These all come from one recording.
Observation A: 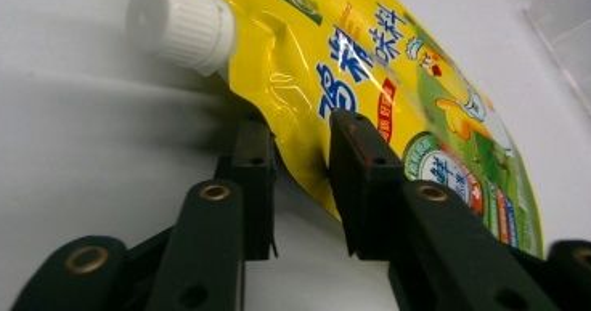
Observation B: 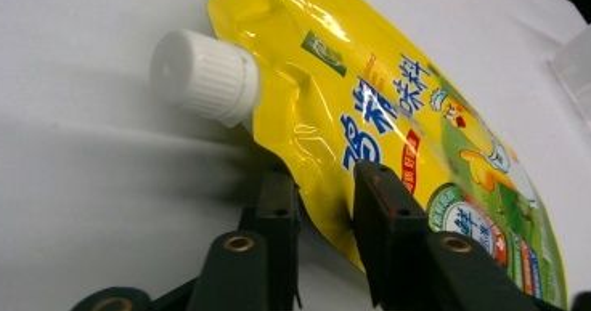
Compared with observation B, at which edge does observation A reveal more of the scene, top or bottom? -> Bottom
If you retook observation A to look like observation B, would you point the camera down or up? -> Up
